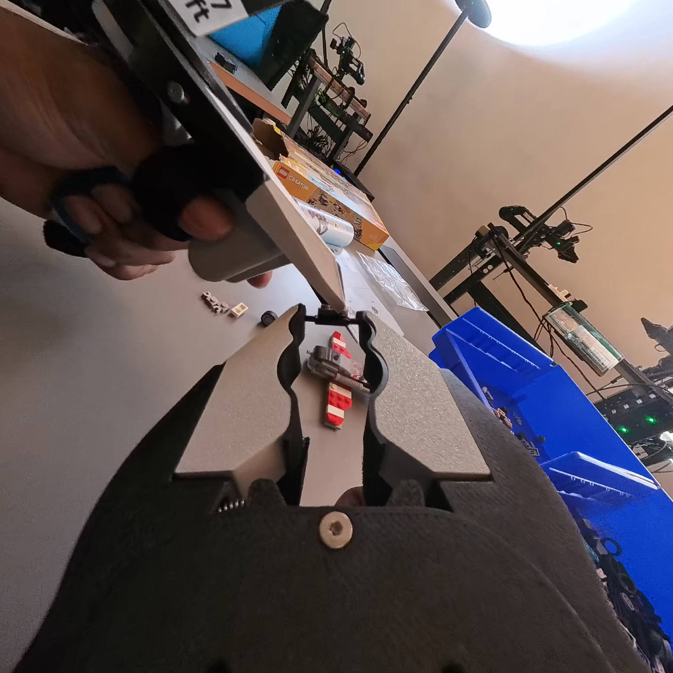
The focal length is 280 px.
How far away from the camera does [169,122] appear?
0.114 meters

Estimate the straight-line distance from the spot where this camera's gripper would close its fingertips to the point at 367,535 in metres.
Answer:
0.115

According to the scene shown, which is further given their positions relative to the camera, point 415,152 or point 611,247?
point 415,152

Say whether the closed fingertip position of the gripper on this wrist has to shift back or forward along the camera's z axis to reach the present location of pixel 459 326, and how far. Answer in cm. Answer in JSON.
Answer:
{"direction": "forward", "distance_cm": 26.2}

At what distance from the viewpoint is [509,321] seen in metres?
2.070

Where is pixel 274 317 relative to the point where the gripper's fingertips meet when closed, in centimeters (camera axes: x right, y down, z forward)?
(-5.4, -0.3, 10.2)

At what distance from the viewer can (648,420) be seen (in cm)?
103.1

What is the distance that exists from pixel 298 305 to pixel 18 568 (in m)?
0.143

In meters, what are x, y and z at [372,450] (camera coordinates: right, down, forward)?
(0.010, 0.031, 0.077)

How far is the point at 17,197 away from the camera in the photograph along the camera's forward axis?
0.129 m

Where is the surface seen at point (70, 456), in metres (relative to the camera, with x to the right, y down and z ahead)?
(-0.122, 0.055, 0.129)

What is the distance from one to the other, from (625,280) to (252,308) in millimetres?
2696

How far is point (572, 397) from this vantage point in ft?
1.626

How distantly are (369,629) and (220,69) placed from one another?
1.203 m

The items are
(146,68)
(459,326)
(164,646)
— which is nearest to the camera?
(164,646)

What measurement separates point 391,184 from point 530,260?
156.8 centimetres

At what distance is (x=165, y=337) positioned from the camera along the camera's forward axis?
19.5 centimetres

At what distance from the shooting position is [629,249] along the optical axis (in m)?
1.930

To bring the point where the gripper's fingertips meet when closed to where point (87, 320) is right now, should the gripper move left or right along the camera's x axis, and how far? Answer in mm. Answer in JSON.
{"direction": "left", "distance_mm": 149}

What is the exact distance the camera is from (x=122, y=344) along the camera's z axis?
17.4 centimetres

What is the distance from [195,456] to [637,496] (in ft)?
1.774

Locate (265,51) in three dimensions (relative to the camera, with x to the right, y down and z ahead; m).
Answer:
(-0.298, -1.193, 1.180)

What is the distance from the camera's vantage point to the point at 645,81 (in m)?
1.819

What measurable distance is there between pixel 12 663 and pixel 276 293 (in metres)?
0.263

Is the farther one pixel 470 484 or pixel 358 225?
pixel 358 225

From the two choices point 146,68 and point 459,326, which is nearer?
point 146,68

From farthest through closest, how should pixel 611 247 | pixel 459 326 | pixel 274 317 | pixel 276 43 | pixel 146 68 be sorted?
1. pixel 611 247
2. pixel 276 43
3. pixel 459 326
4. pixel 274 317
5. pixel 146 68
